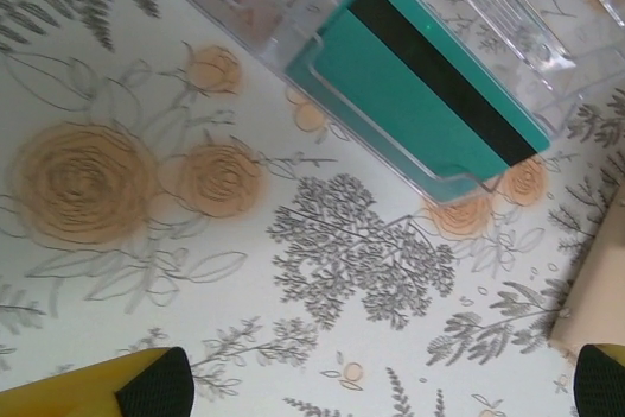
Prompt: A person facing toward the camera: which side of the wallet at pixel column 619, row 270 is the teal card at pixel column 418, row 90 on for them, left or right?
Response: Right

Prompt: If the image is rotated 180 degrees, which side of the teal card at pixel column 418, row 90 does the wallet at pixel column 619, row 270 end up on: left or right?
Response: Left

